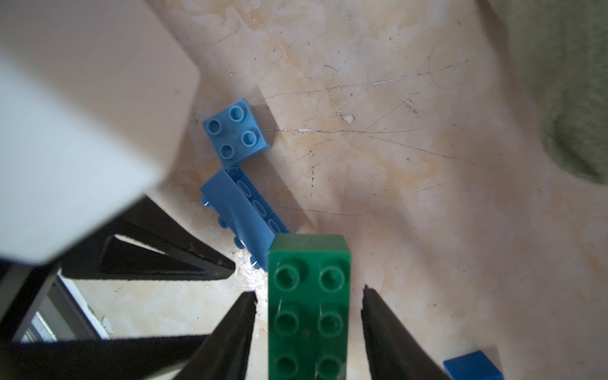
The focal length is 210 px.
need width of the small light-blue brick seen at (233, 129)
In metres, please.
My estimate is 0.033 metres.
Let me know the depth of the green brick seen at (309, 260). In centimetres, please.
Maybe 8.3 centimetres.
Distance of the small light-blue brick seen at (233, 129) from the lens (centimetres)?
13.8 centimetres from the camera.
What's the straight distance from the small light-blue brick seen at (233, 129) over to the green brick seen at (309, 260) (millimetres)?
It comes to 95 millimetres.
